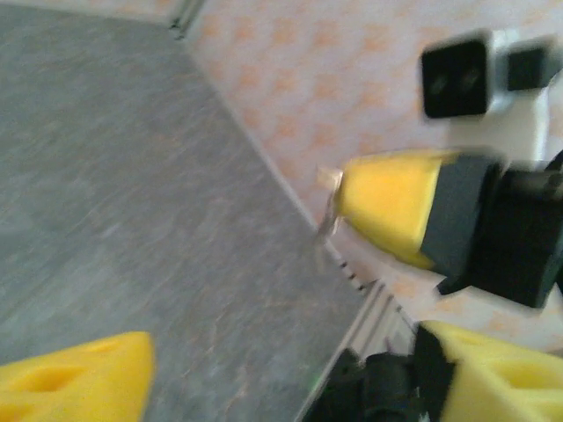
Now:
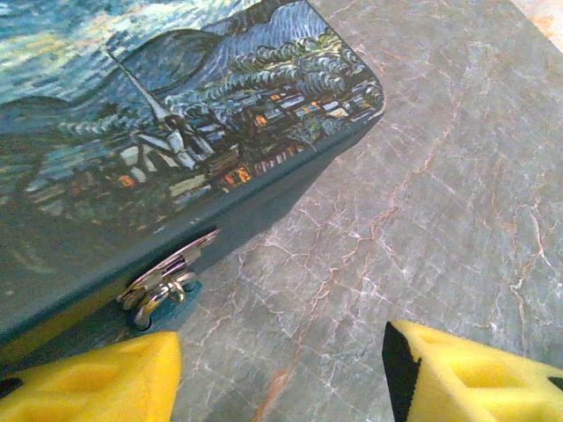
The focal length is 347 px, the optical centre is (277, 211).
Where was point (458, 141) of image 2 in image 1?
[174, 283]
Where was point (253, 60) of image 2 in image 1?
out of view
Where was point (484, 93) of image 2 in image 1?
[208, 241]
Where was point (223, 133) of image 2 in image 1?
out of view
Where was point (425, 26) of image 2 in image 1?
[177, 195]
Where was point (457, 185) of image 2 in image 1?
[162, 316]
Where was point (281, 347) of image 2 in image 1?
out of view
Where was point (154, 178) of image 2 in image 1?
out of view
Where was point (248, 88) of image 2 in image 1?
out of view
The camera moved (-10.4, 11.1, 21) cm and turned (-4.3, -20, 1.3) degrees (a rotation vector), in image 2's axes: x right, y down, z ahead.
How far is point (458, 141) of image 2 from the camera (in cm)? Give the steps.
Match in image 1: (174, 283)
Lens distortion: small
With the camera's turn undone = (174, 283) rotated by (4.3, 20, -1.3) degrees = (300, 255)
Shift in x = 300 − 458 = -158 px
Pixels from centre = 300 − 277 = 23 px
Depth = (focal length × move right − pixels from centre × move ahead) ÷ shift = (347 × (-10.4) − 23 × 21) ÷ (-158) = (-3608.8 − 483) ÷ (-158) = -4091.8 ÷ (-158) = 25.9 cm
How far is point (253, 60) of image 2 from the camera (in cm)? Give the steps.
Match in image 1: out of view, so can't triangulate
Estimated depth ≈ 8.5 cm
